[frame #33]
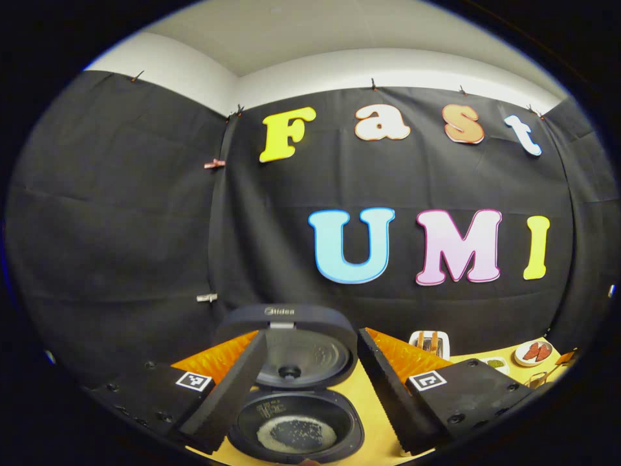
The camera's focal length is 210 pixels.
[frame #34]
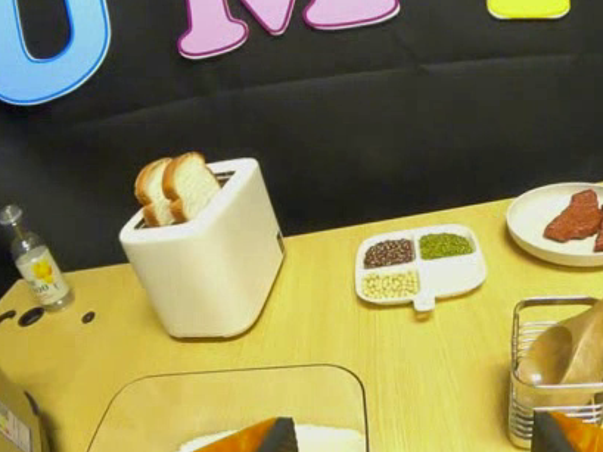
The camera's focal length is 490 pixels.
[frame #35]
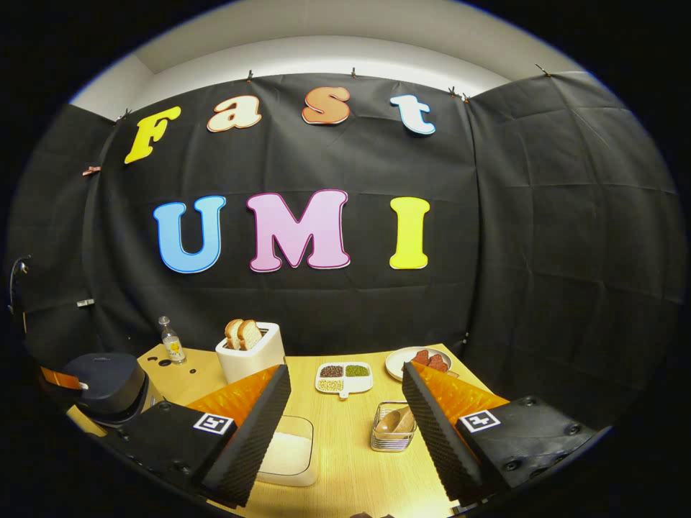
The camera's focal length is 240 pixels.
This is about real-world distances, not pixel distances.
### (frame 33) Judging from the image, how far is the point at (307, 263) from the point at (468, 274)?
Straight line: 0.635 m.

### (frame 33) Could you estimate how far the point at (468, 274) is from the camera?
The camera is 0.584 m from the point at (468, 274).

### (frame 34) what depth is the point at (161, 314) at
The camera is 0.554 m from the point at (161, 314).

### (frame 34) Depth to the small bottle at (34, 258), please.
0.677 m or so.

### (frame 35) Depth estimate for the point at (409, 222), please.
It's roughly 0.878 m from the lens.

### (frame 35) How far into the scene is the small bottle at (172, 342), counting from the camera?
It's roughly 0.563 m from the lens.

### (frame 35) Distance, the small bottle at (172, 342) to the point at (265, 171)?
I get 0.776 m.

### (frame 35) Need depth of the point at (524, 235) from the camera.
Roughly 0.737 m.

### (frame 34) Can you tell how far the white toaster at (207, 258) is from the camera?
The camera is 0.501 m from the white toaster at (207, 258).

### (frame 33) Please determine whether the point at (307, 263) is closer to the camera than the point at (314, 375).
No

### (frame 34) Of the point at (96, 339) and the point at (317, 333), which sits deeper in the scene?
The point at (96, 339), it's more distant.

